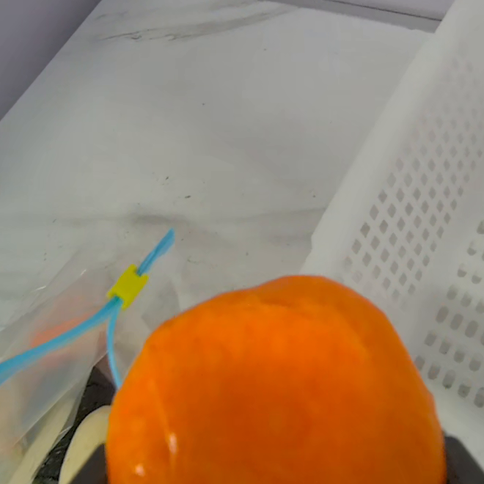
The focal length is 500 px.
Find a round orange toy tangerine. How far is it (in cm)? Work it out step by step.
Location: (274, 441)
Opposite edges: (105, 455), (445, 455)
Size in pixels = 445 − 105 = 340 px
Actual size ≈ 5.5 cm
Distance from the camera = focal length × actual size / size in pixels = 500 × 5.5 / 340 = 8.1 cm
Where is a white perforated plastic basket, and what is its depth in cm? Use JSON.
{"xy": [407, 182], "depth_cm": 28.6}
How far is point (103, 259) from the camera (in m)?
0.45
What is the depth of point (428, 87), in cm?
28.8
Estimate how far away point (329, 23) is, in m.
0.50
